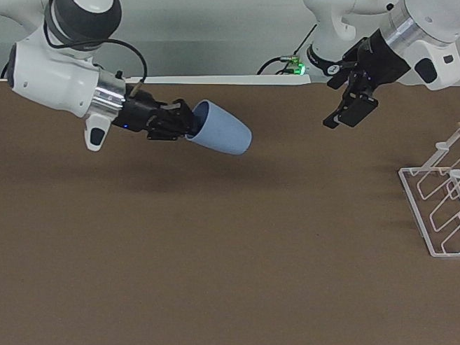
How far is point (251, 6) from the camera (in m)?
1.76
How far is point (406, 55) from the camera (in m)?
0.57
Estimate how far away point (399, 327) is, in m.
0.85
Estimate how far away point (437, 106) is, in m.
1.21
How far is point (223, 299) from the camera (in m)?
0.88
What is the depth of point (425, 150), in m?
1.11
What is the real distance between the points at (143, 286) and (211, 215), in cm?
22.4
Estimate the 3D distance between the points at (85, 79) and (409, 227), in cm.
78.5
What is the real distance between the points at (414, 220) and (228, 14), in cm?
114.5
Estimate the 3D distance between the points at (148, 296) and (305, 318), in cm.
32.0
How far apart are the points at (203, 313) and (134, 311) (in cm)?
13.8
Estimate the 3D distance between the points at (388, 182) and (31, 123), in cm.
92.5
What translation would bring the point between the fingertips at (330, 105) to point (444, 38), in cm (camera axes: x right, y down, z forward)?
7.3, -5.4, -20.6
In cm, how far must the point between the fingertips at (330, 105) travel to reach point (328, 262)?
37.1
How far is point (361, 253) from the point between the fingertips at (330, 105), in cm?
38.0
